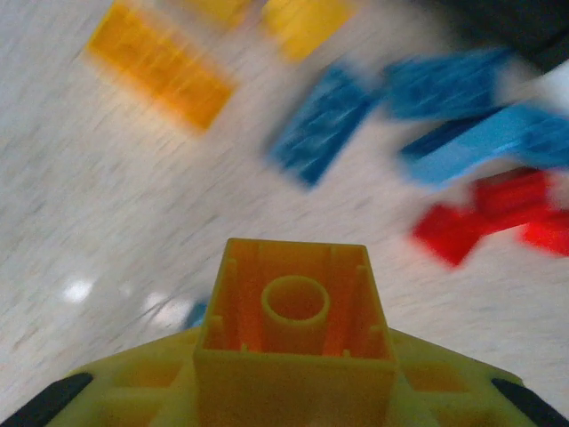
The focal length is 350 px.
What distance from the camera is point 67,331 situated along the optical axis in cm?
20.4

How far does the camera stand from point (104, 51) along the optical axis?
154 mm

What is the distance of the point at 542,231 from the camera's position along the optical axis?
0.751ft

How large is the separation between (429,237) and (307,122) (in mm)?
104

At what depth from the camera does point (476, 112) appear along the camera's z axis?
0.193 metres

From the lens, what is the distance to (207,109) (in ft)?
0.552

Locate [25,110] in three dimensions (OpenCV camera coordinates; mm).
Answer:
(-131, -52, 173)

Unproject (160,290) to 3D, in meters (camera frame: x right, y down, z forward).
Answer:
(-0.075, 0.047, 0.208)

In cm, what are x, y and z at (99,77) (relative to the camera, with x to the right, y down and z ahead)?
(-9.5, -6.9, 17.5)

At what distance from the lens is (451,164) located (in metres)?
0.189

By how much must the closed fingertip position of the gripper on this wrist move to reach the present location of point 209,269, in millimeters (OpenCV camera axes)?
(-47, 0, 118)

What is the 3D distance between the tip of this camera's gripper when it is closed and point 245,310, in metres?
0.014

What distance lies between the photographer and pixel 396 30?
19.7 cm

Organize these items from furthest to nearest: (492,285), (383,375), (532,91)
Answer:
(492,285), (532,91), (383,375)

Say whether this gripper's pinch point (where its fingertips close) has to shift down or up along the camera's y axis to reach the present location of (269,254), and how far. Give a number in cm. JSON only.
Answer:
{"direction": "up", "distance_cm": 2.4}

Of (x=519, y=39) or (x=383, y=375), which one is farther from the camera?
(x=519, y=39)

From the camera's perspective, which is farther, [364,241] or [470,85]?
[364,241]

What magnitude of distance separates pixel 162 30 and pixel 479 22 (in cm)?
15.8

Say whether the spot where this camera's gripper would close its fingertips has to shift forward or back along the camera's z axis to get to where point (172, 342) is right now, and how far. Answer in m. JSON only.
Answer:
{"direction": "back", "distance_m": 0.018}

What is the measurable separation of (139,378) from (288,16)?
0.164m

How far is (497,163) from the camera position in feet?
0.751

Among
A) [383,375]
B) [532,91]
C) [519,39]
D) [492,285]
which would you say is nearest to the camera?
[383,375]

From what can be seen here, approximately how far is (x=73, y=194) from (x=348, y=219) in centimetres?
16.0

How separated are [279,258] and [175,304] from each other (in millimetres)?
147

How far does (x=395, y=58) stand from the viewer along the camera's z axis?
0.200 metres

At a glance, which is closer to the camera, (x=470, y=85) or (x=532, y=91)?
(x=470, y=85)

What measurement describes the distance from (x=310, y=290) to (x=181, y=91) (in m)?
0.125
